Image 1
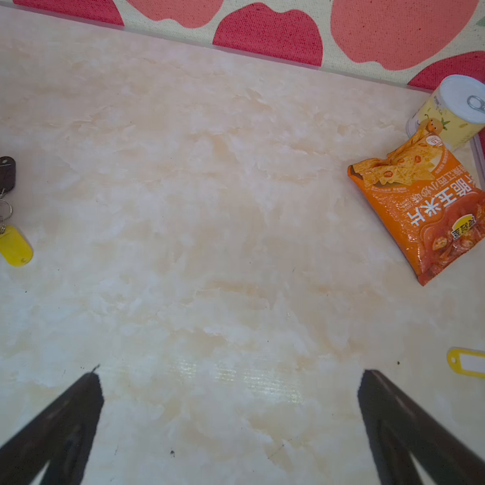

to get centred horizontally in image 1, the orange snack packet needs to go left.
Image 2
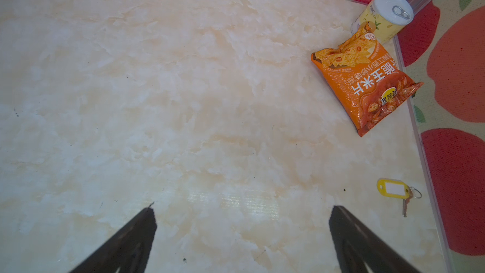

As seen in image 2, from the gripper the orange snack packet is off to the right.
